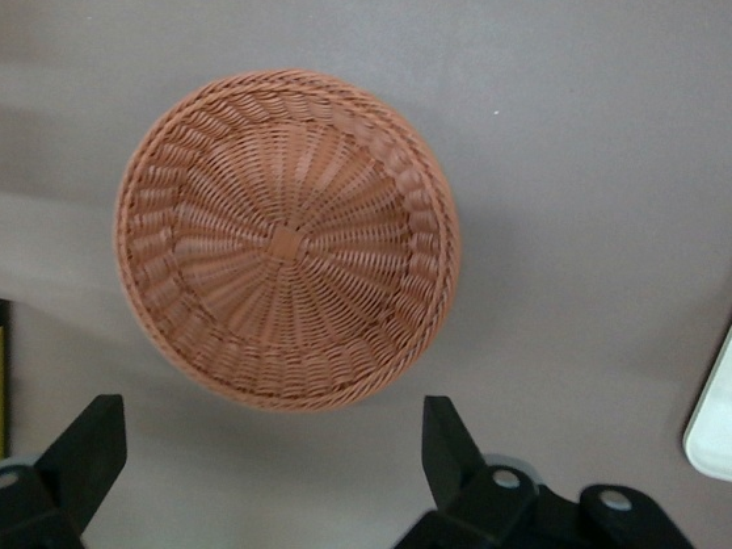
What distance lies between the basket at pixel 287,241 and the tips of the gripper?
About 30.6 cm.

